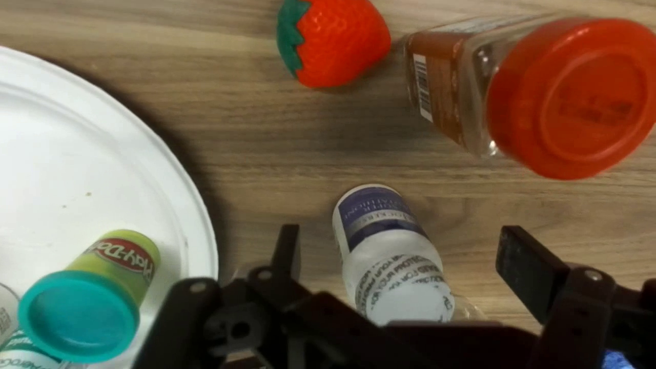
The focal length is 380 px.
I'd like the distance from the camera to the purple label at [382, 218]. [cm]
Roughly 18.2 cm
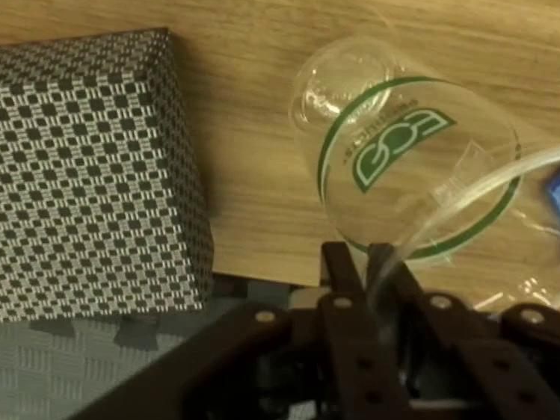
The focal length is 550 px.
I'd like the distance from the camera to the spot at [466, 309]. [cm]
Roughly 12.7 cm
